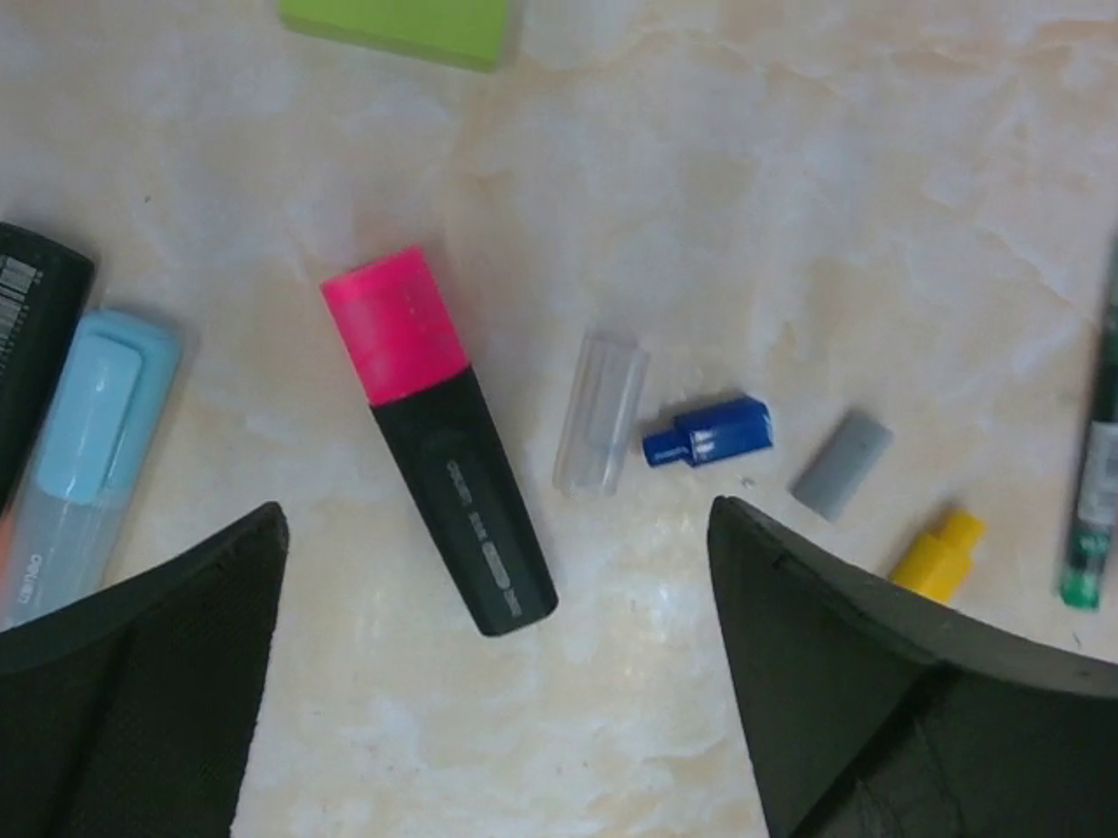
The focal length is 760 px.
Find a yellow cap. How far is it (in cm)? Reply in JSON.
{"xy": [935, 566], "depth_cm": 22.0}
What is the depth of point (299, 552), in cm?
20.8
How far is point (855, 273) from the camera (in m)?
0.206
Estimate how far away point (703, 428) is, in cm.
20.1
